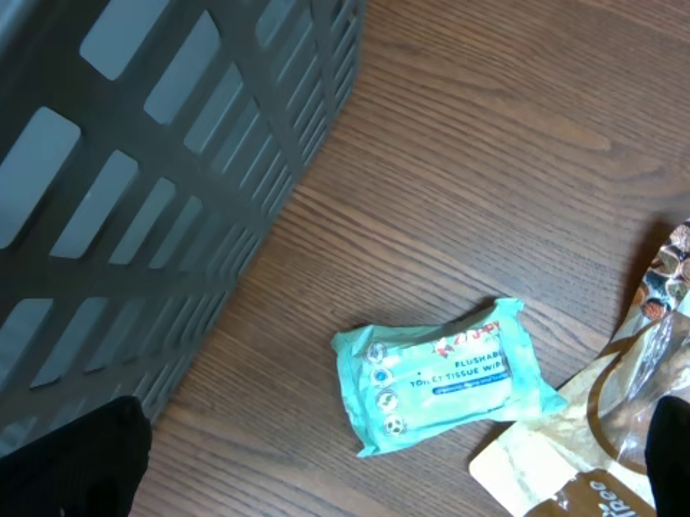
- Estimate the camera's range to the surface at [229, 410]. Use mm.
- Depth: 308 mm.
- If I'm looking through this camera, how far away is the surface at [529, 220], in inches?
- Roughly 12.1 in from the viewpoint.
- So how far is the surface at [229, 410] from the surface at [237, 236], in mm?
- 123 mm or so.
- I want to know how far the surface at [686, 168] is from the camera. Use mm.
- Somewhere near 302 mm.
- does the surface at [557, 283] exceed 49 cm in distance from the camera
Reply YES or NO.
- NO
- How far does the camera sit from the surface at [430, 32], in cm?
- Somewhere near 32.7 cm.
